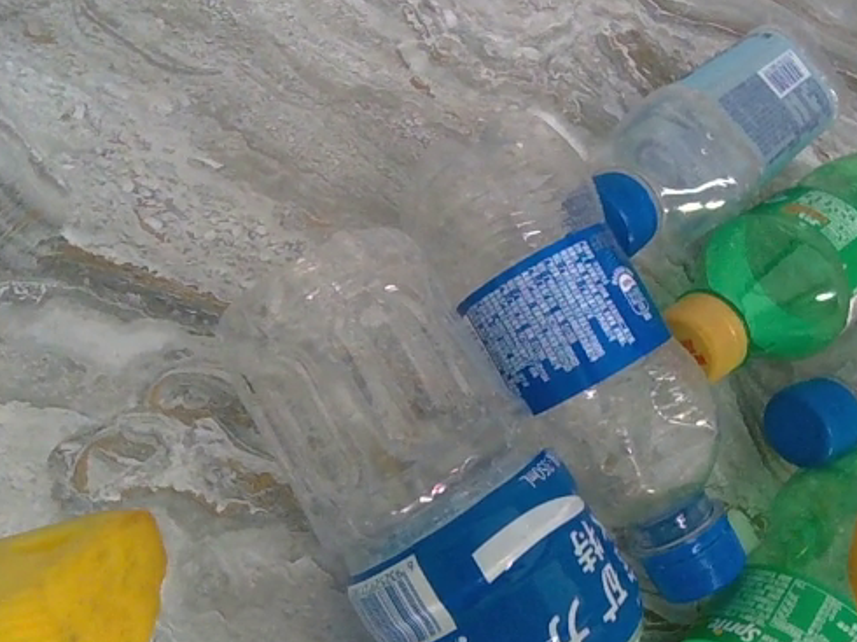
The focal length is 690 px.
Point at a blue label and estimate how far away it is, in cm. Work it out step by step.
Pixel: (564, 321)
Opposite edges: (527, 259), (600, 381)
Span in pixels = sqrt((600 - 527)**2 + (381 - 259)**2) = 142 px
True span ~ 4.0 cm
Distance from the camera = focal length * true span / span in pixels = 690 * 4.0 / 142 = 19.4 cm
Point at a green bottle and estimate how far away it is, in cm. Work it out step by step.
Pixel: (805, 261)
Opposite edges: (768, 200), (844, 327)
Span in pixels = sqrt((844 - 768)**2 + (327 - 200)**2) = 148 px
True span ~ 5.5 cm
Distance from the camera = focal length * true span / span in pixels = 690 * 5.5 / 148 = 25.6 cm
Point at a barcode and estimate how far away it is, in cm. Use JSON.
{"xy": [397, 602], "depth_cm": 15.2}
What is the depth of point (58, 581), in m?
0.07
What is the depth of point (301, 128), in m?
0.25
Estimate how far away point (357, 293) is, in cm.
16.6
